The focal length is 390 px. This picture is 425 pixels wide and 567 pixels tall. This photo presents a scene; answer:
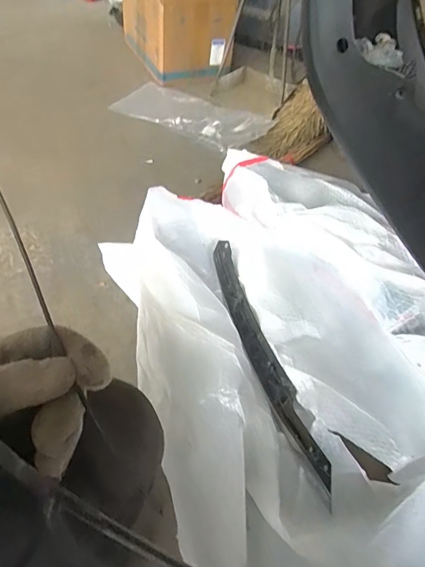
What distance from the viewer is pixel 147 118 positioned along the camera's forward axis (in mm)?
1473

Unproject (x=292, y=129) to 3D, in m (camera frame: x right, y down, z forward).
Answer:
(0.282, -0.539, 1.378)

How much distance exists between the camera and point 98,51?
1867 millimetres

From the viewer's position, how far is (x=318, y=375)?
2.606 feet

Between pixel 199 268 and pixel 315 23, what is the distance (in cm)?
59.1

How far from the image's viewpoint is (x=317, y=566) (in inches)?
25.01

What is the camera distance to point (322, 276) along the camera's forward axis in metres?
0.97

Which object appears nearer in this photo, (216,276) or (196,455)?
(196,455)

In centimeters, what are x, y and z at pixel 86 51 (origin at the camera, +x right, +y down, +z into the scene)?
(-60.9, -112.0, 189.8)

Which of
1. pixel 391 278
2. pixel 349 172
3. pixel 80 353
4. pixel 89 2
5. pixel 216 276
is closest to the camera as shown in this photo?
pixel 80 353

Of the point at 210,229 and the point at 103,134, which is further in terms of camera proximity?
the point at 103,134

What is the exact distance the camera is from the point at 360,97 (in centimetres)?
59.7

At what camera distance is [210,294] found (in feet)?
2.90

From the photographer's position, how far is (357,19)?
880 mm

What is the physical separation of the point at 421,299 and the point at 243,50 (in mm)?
1781

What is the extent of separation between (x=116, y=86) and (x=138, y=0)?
42.2cm

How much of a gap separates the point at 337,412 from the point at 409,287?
35.6 cm

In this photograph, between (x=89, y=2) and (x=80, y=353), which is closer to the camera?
(x=80, y=353)

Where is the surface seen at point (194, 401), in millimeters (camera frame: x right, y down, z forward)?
(-33, 221, 736)

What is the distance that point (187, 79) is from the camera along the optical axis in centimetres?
164.6

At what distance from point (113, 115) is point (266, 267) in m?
0.95

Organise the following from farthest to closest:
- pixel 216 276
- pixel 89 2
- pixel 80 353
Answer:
pixel 89 2 > pixel 216 276 > pixel 80 353

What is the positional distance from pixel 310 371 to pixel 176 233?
0.48 metres
